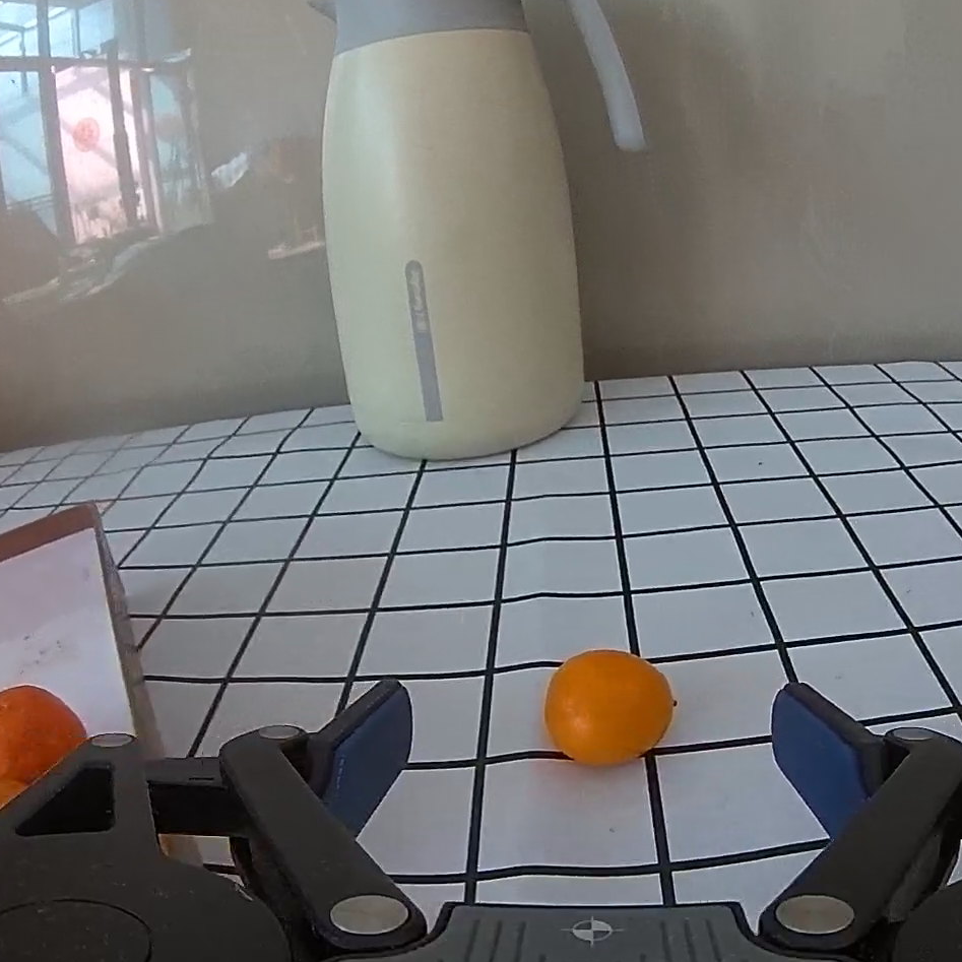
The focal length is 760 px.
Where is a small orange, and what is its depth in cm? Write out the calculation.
Location: (610, 706)
Endpoints: (542, 708), (676, 708)
Size in pixels = 676 - 542 = 134 px
Actual size ≈ 3.5 cm
Depth = focal length * actual size / size in pixels = 760 * 3.5 / 134 = 19.9 cm
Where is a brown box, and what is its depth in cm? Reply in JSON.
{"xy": [107, 564], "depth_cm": 22.5}
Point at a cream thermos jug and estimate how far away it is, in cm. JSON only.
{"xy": [452, 218], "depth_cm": 33.1}
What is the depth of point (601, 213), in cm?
46.0
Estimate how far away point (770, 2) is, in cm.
39.8
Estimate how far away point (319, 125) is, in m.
0.427
